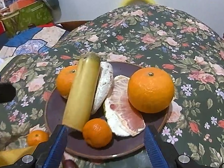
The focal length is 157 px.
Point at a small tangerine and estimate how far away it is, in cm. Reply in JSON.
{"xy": [97, 132], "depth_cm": 18.0}
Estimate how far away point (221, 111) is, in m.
0.21
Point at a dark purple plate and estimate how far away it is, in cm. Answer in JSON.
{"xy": [56, 110], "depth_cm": 24.9}
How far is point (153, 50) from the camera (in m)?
0.37
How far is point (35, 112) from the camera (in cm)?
26.0
